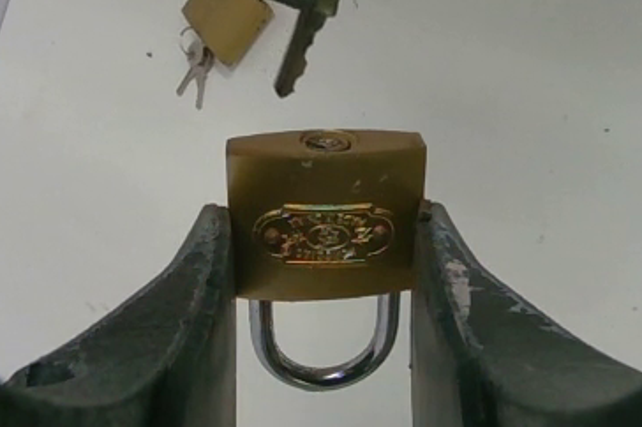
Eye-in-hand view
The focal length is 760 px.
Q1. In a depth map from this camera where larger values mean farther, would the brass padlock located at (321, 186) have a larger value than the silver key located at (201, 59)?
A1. no

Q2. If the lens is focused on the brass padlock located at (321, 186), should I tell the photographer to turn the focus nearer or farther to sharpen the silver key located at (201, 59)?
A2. farther

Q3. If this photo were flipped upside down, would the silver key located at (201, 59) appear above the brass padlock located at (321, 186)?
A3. no

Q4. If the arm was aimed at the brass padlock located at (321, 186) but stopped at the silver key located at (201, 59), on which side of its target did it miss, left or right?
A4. left

